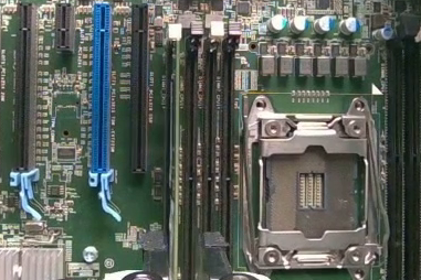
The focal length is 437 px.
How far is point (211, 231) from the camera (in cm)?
23.7
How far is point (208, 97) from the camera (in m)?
0.242
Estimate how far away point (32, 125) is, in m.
0.236
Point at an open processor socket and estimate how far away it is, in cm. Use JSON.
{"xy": [315, 186], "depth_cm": 24.1}
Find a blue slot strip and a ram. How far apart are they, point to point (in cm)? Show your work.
Blue slot strip: pixel (102, 87), depth ≈ 23.7 cm
Ram: pixel (174, 163), depth ≈ 23.8 cm
Gap across the image ≈ 5.7 cm
Depth gap = 23.8 - 23.7 = 0.1 cm
Distance = √(gap across the image² + depth gap²) = √(5.7² + 0.1²) = 5.7 cm
